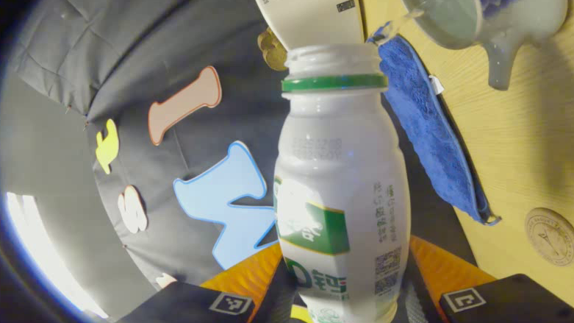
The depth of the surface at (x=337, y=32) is 36.8 cm.
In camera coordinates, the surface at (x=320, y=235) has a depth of 8.0 cm.
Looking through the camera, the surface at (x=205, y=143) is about 63.5 cm away.
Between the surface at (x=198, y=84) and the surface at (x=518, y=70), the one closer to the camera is the surface at (x=518, y=70).
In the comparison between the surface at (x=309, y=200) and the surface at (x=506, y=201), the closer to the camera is the surface at (x=309, y=200).
